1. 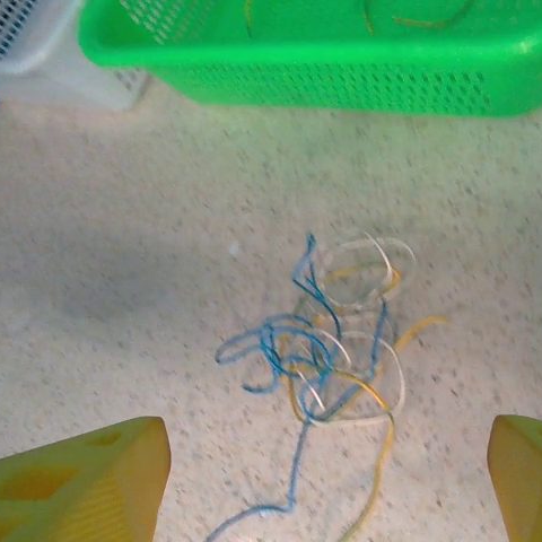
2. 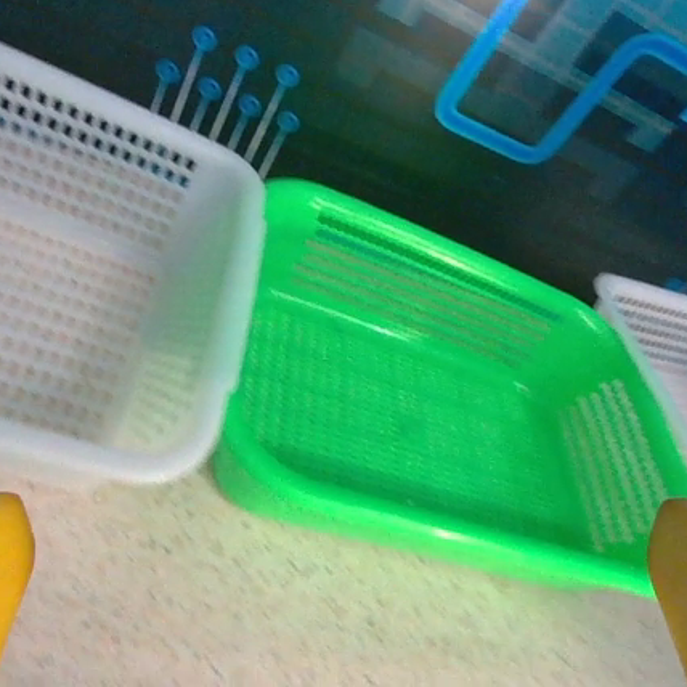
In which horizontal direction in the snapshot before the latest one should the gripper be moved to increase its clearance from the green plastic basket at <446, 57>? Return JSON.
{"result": "left"}

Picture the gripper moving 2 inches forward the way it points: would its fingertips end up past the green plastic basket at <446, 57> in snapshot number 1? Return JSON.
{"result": false}

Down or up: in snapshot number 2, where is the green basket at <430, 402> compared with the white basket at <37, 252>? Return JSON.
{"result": "down"}

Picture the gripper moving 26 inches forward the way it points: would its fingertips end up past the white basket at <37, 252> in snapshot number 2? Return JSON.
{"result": true}

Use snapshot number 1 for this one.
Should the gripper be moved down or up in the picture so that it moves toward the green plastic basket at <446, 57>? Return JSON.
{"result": "up"}

